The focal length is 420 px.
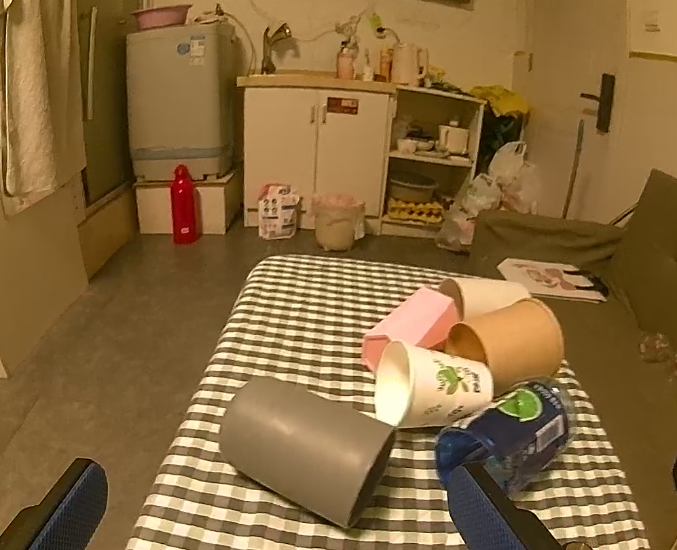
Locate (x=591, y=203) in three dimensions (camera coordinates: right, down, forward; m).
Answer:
(1.075, -0.343, 1.528)

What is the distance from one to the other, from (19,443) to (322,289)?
2.898 ft

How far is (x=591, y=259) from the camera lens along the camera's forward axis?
123.5cm

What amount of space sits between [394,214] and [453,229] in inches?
12.72

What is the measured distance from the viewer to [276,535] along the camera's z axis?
221 millimetres

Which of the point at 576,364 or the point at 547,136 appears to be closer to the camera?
the point at 576,364

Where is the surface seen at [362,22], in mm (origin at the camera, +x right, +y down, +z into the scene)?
(190, -1441, 2062)

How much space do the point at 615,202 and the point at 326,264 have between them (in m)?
1.38

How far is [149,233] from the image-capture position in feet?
6.59

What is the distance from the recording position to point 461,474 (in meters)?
0.10

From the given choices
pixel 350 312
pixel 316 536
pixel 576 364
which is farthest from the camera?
pixel 576 364

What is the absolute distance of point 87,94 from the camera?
1388 millimetres

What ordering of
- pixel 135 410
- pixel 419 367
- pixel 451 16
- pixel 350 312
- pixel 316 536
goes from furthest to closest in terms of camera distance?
1. pixel 451 16
2. pixel 135 410
3. pixel 350 312
4. pixel 419 367
5. pixel 316 536

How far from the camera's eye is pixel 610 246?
121.1 cm

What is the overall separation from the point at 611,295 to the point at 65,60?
76.30 inches

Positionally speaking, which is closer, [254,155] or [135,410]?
[135,410]

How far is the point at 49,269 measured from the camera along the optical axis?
119.7 centimetres

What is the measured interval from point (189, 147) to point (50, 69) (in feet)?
2.89

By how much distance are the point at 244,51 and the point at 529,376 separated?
2.33 metres

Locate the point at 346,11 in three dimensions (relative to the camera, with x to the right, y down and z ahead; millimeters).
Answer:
(104, -1500, 2029)

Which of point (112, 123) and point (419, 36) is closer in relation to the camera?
point (112, 123)

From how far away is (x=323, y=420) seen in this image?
234mm

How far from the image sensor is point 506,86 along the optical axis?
221.7 centimetres
